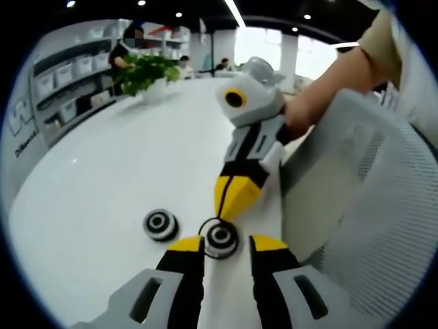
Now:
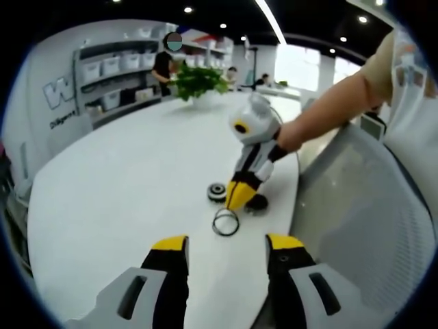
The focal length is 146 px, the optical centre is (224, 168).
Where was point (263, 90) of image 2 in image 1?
[223, 74]
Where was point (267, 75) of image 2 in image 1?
[226, 60]
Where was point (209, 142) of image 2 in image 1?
[154, 141]
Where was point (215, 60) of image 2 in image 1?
[171, 51]
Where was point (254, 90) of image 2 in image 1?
[213, 75]
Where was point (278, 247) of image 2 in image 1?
on the gripper
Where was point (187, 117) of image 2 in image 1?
[135, 114]
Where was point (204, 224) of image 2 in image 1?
hidden
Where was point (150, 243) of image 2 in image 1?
[100, 304]
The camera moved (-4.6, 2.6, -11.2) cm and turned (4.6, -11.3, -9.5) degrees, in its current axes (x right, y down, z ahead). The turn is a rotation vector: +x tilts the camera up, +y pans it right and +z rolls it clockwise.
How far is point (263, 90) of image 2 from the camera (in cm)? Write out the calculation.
Same point in image 1: (223, 74)
Lens distortion: too large to triangulate
Depth: about 292.6 cm
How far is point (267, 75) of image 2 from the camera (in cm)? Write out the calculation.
Same point in image 1: (226, 60)
Lens distortion: too large to triangulate
Depth: about 334.2 cm
